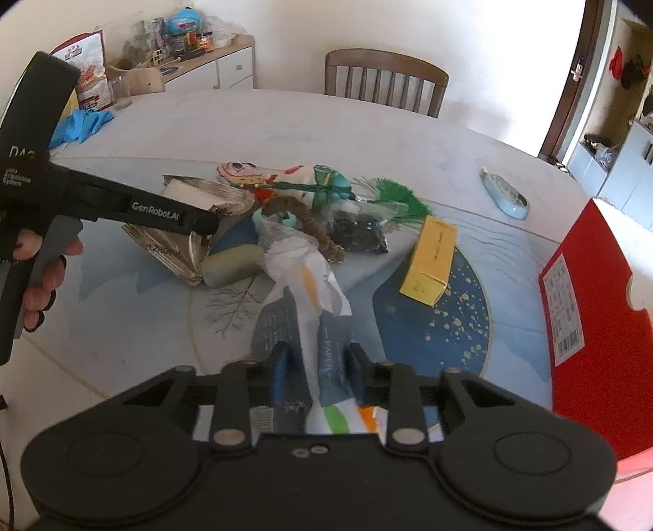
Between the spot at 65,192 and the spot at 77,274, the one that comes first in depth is the spot at 65,192.
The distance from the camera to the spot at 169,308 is 218 mm.
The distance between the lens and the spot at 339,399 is 124 mm.
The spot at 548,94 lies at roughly 801 mm from the camera.
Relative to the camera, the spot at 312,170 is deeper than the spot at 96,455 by 210 mm.
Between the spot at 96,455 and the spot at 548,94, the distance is 1470 mm.
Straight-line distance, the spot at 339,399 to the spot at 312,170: 193 mm.
